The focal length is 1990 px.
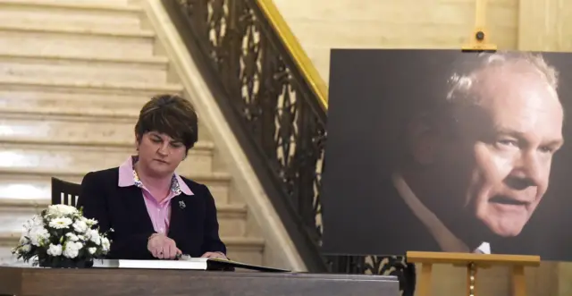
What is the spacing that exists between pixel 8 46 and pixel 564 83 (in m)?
5.88

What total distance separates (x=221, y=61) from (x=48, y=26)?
4.90 ft

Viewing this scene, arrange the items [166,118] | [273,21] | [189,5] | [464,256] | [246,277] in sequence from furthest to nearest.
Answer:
[189,5], [273,21], [464,256], [166,118], [246,277]

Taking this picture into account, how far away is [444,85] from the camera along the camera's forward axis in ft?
31.2

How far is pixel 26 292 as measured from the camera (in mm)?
4891

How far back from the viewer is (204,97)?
44.7 feet

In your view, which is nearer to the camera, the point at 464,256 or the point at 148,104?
the point at 148,104

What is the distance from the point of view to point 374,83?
31.4ft

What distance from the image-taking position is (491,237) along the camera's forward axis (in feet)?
30.3

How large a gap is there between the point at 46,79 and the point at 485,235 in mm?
5150

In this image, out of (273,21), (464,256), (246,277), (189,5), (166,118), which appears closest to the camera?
(246,277)

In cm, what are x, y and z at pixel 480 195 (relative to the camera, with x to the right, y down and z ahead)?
(91, 22, 930)

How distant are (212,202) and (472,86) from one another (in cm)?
214

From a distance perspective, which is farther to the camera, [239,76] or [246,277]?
[239,76]

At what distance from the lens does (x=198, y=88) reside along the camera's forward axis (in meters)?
13.7

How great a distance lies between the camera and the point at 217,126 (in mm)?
13203

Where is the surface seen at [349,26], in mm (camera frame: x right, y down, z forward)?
(533, -1014, 16578)

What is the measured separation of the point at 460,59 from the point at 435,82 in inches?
6.5

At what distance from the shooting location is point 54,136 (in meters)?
12.9

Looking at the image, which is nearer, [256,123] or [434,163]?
[434,163]

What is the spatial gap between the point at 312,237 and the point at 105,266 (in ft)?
19.8

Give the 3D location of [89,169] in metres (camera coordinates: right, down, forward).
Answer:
(-1.23, 0.13, 12.45)

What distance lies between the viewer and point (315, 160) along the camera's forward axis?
1160 centimetres
